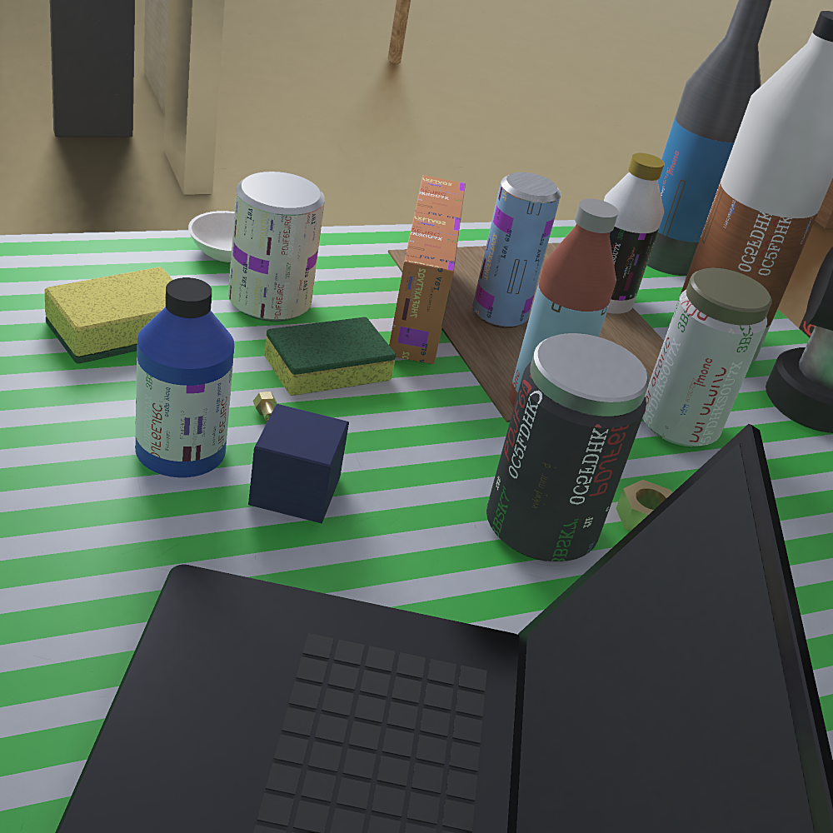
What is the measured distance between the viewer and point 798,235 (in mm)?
958

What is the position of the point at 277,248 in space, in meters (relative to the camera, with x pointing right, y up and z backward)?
(-0.115, 0.139, -0.918)

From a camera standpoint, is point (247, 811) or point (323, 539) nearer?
point (247, 811)

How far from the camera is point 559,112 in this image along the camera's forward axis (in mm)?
3341

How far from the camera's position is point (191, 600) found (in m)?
0.678

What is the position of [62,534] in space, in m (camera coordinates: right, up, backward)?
(-0.231, -0.077, -0.721)

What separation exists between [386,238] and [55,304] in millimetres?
368

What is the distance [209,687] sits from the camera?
2.062ft

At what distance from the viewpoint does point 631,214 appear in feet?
3.318

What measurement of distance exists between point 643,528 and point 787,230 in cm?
43.2

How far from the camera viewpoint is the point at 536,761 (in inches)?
23.53

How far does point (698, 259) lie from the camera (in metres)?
1.009

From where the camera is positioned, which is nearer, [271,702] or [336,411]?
[271,702]

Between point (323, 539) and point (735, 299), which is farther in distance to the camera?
point (735, 299)

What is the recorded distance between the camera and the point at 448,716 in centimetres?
63.9

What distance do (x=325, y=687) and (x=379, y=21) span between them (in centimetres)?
344.9

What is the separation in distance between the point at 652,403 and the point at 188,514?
0.390 meters
